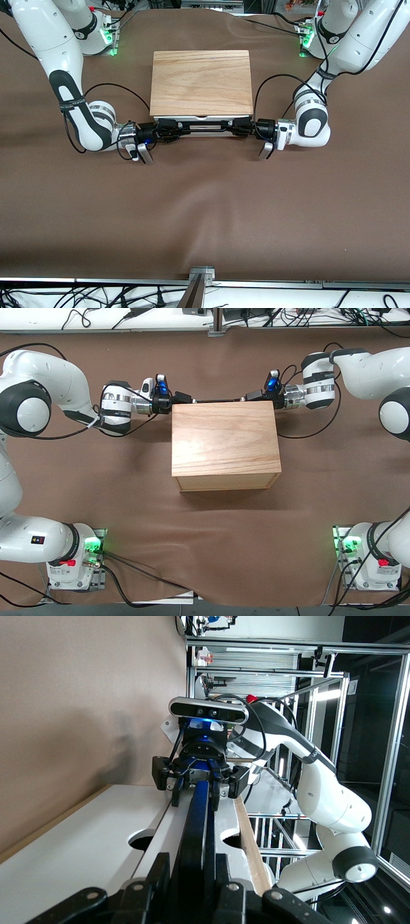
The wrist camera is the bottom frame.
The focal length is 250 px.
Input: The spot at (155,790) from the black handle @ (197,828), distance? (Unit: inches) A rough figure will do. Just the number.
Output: 8
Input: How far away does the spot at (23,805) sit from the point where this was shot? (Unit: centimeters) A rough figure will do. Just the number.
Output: 22
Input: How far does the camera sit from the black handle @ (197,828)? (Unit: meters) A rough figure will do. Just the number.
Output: 0.16
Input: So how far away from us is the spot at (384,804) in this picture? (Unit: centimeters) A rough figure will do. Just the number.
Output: 155
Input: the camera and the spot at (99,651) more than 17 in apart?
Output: No.
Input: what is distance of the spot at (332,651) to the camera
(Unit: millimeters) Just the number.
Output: 1256
